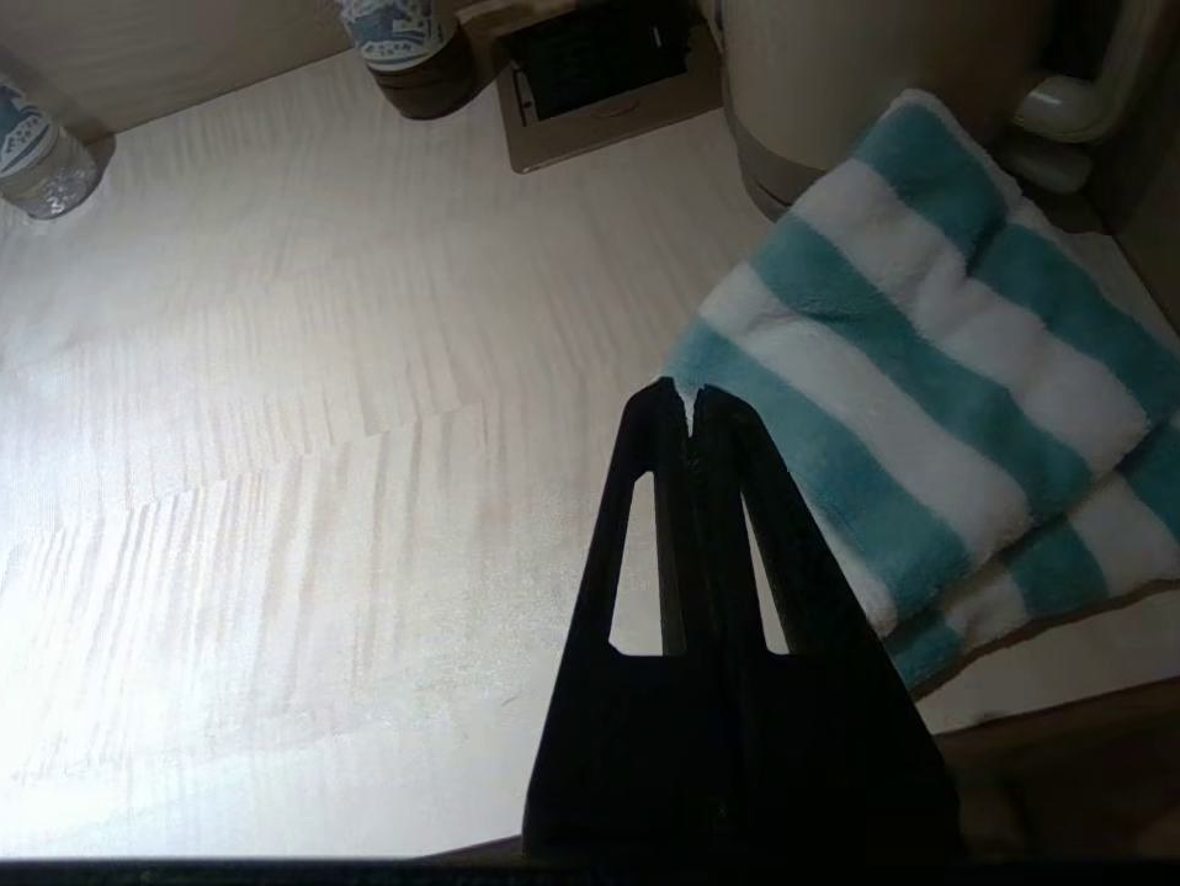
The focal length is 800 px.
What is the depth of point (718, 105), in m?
0.458
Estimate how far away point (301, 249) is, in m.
0.486
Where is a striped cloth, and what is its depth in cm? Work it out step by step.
Pixel: (955, 385)
Opposite edges: (797, 205), (1102, 598)
Span in pixels = sqrt((1102 - 797)**2 + (598 - 205)**2) = 497 px
Real span ~ 18.4 cm
Distance = focal length * real span / span in pixels = 800 * 18.4 / 497 = 29.6 cm
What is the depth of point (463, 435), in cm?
39.8
